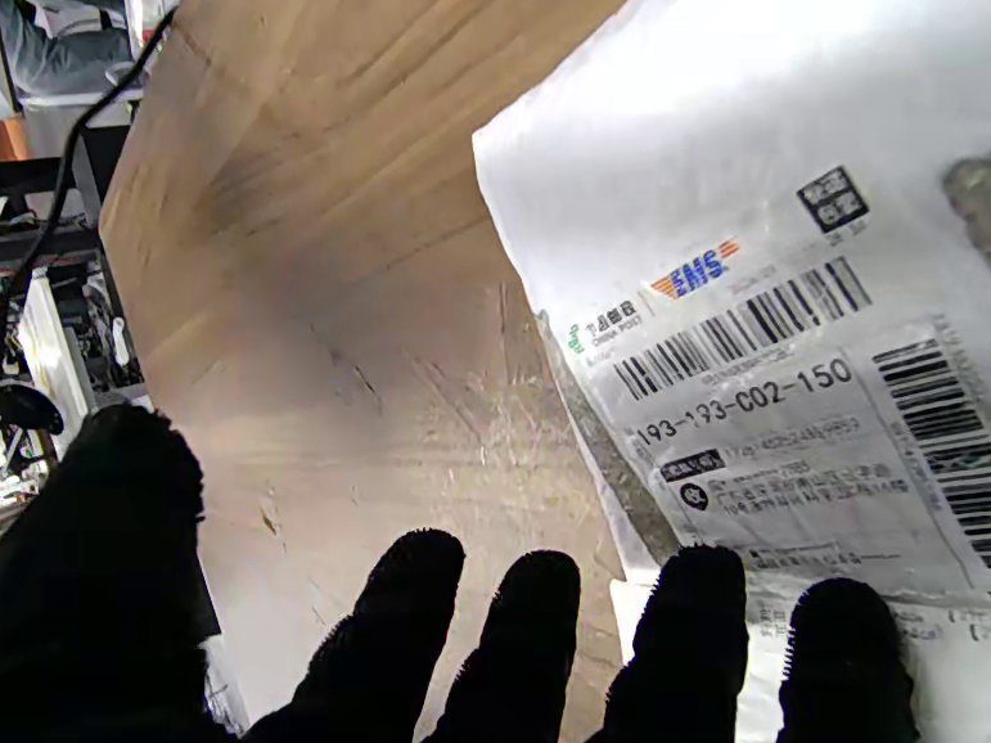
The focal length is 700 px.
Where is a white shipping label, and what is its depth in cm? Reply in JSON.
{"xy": [780, 370], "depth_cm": 14.0}
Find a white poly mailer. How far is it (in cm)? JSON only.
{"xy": [900, 187], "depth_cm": 11.4}
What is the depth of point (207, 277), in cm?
47.2
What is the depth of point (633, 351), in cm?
16.5
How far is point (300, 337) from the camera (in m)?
0.365
